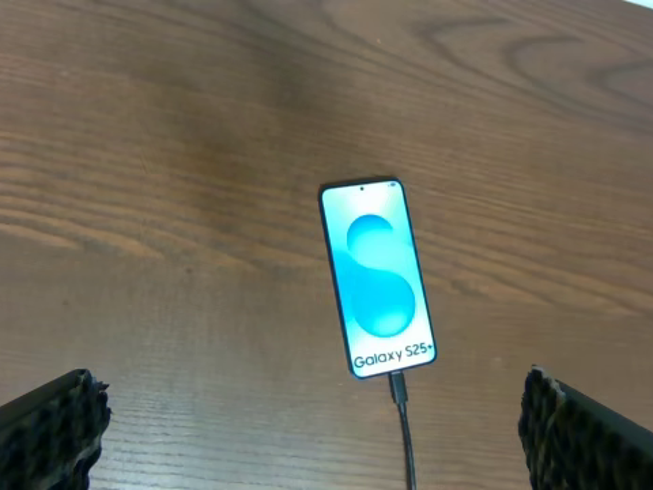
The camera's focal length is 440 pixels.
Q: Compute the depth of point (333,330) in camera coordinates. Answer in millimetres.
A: The depth is 358 mm.
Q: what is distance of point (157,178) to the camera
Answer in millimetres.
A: Close to 343 mm.
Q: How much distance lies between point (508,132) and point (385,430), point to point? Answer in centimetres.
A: That's roughly 29.8 cm.
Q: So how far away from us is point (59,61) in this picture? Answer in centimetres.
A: Close to 33.9 cm.
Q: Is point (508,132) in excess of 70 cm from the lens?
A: No.
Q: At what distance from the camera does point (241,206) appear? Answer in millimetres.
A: It's 355 mm away.
